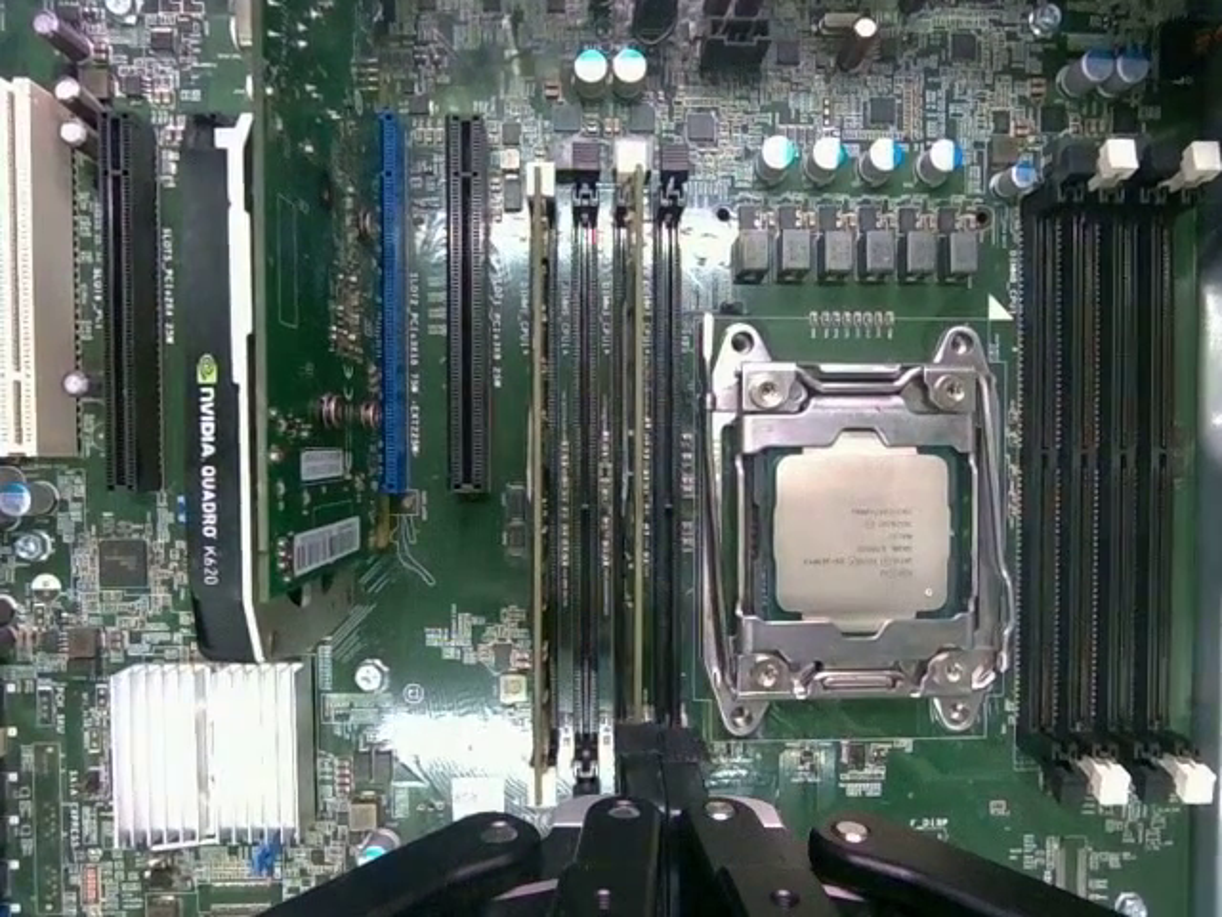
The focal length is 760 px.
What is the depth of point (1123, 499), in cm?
19.1
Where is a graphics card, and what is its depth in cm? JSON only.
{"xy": [220, 423], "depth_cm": 11.8}
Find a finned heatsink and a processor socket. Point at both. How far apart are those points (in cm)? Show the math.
Finned heatsink: at (201, 751), depth ~ 17.8 cm
Processor socket: at (858, 526), depth ~ 18.4 cm
Offset in the image plane ~ 16.6 cm
Depth offset = 18.4 - 17.8 = 0.6 cm
Distance = sqrt(offset in the image plane**2 + depth offset**2) = sqrt(16.6**2 + 0.6**2) = 16.6 cm
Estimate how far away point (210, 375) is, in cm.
11.8
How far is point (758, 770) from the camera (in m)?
0.192
